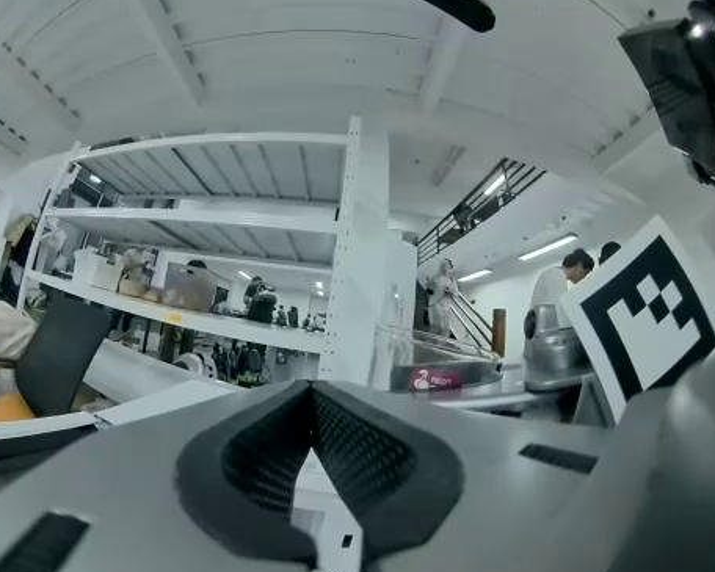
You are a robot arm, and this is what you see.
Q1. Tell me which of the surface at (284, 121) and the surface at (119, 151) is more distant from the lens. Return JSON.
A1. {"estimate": "surface at (284, 121)"}

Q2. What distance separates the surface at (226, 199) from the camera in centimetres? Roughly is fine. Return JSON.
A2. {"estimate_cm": 141}

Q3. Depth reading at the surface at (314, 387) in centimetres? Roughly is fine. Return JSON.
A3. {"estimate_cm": 10}

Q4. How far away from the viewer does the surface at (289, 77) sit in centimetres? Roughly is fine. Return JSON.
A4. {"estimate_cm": 138}

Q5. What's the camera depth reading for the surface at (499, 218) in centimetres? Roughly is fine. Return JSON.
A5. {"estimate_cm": 355}

